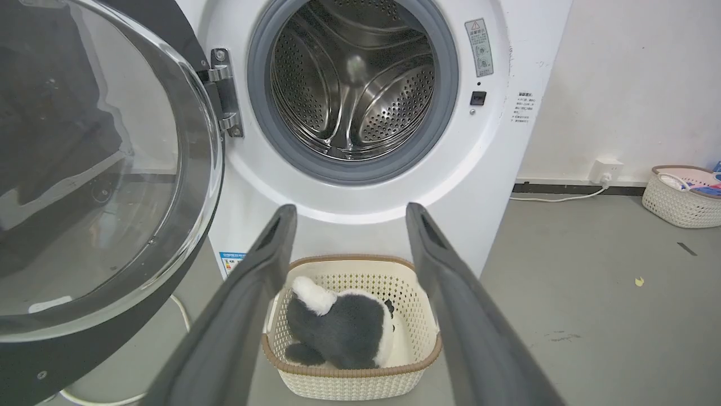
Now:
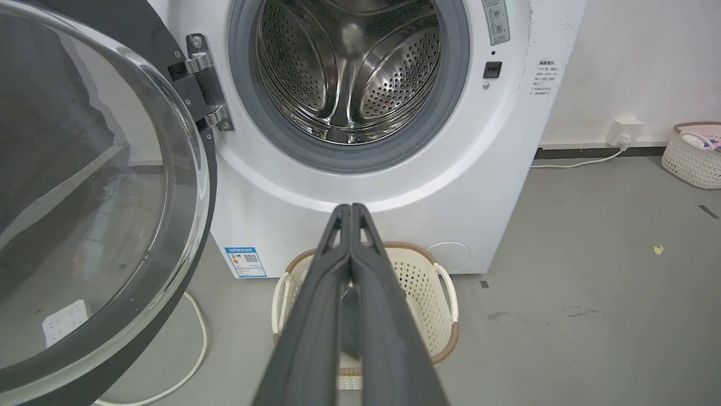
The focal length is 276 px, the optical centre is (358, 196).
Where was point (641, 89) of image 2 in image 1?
[619, 132]
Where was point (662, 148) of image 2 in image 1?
[642, 188]
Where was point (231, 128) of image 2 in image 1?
[240, 135]
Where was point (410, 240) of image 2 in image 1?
[400, 254]
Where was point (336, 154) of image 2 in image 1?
[335, 167]
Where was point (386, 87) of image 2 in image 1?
[384, 114]
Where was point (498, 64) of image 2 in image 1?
[483, 94]
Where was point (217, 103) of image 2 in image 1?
[231, 110]
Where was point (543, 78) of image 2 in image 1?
[522, 107]
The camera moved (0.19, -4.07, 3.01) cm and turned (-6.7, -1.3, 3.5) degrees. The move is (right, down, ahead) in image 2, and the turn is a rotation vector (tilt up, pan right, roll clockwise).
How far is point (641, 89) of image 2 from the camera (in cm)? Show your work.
Match in image 1: (619, 132)
Lens distortion: too large to triangulate
Estimated depth ≈ 89.2 cm
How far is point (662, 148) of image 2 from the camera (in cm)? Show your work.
Match in image 1: (642, 188)
Lens distortion: too large to triangulate
Estimated depth ≈ 102.4 cm
